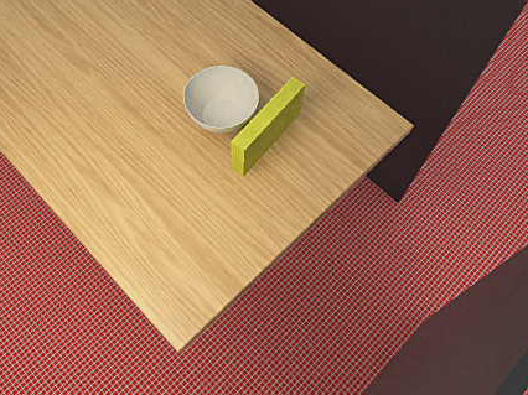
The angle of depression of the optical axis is 66 degrees.
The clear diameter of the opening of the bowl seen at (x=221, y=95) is 5.7 inches.
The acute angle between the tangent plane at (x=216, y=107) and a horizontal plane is 1 degree.
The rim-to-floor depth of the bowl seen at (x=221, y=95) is 2.7 inches.
